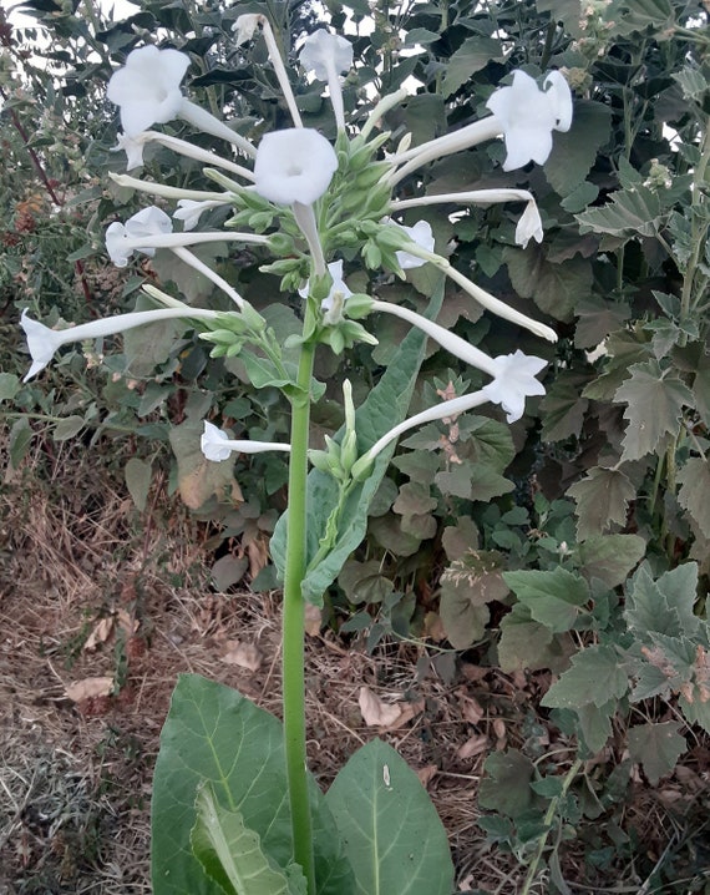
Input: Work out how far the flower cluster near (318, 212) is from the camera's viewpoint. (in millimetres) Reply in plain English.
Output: Approximately 551 millimeters.
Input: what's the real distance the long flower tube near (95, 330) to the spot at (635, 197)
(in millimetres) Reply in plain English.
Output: 358 millimeters
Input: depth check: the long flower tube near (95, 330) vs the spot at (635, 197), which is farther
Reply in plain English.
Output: The spot at (635, 197) is more distant.
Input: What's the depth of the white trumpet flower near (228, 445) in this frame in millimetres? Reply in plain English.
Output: About 610 millimeters.
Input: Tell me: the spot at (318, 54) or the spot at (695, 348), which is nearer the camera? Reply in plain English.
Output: the spot at (318, 54)
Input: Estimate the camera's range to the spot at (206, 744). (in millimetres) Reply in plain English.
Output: 671 millimeters or so.
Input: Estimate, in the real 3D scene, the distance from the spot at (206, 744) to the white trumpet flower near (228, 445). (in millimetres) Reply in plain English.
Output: About 172 millimeters, straight-line.
